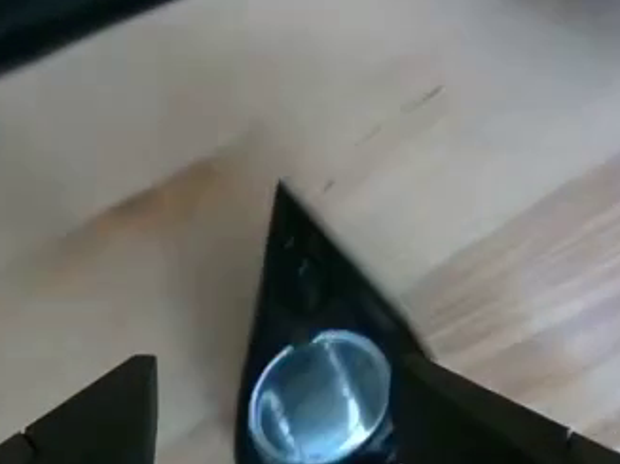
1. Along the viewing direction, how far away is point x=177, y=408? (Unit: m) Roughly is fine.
0.14 m
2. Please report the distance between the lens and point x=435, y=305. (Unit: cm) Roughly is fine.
16 cm
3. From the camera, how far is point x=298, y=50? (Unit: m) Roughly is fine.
0.12 m
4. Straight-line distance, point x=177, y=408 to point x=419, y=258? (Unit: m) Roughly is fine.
0.07 m
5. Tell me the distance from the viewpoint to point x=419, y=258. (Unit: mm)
152 mm
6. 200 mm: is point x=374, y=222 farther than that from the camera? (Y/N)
N
